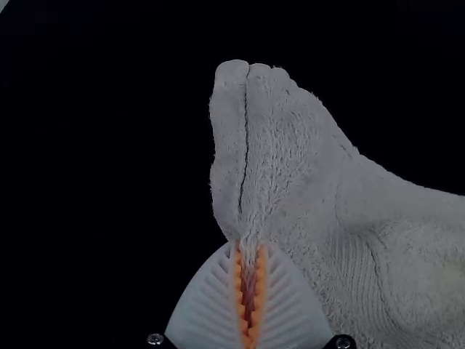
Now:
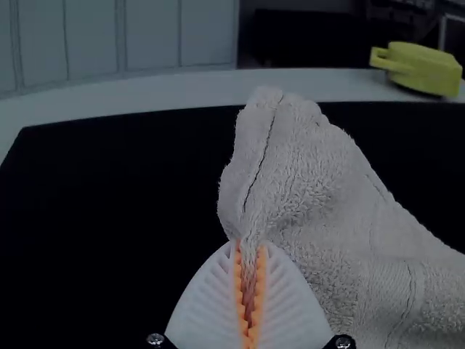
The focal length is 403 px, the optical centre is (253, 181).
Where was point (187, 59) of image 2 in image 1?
out of view
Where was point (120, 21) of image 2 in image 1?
out of view
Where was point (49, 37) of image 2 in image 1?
out of view
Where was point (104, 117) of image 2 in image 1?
out of view
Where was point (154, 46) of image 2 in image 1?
out of view
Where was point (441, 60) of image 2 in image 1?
out of view
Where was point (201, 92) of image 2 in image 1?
out of view
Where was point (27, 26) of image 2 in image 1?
out of view
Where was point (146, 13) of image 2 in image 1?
out of view
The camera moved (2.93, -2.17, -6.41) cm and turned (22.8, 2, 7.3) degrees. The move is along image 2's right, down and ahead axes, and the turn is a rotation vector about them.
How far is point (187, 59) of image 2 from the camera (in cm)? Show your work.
In image 1: out of view, so can't triangulate
Depth by eye ≈ 315.6 cm
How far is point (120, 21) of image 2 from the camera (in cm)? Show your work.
In image 1: out of view, so can't triangulate
Depth by eye ≈ 280.9 cm
